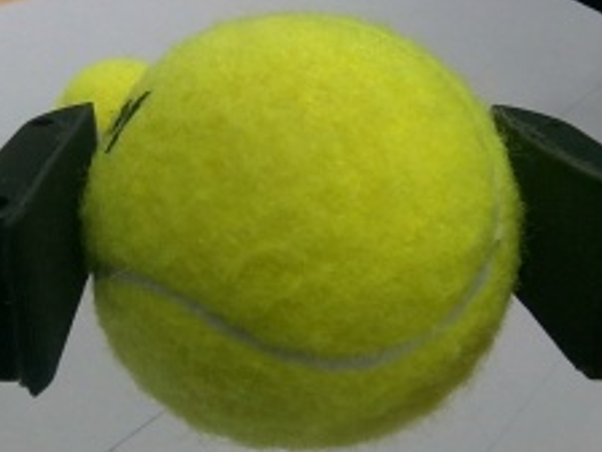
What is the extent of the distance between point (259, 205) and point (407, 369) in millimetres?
30

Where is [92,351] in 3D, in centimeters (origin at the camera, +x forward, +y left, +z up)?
(23.0, 8.4, -5.0)

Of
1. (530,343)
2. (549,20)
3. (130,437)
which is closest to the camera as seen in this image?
(130,437)

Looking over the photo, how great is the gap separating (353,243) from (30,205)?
1.70 inches

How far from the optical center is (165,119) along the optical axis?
81mm

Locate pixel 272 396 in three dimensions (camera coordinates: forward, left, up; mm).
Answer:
(81, 4, -23)

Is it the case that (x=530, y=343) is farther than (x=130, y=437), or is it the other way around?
(x=530, y=343)

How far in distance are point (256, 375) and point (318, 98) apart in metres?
0.038

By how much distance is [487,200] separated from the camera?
86 millimetres

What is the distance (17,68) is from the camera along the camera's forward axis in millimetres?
336

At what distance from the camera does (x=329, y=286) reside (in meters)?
0.076

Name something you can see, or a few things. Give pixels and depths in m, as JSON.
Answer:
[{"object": "held ball", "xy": [103, 90], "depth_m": 0.244}]

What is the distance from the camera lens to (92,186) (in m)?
0.091

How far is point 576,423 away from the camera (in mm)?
261

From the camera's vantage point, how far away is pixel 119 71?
0.252 meters

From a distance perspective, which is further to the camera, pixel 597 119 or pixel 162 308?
pixel 597 119

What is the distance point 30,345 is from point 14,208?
0.020 m

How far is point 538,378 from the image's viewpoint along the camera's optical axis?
27.2 centimetres
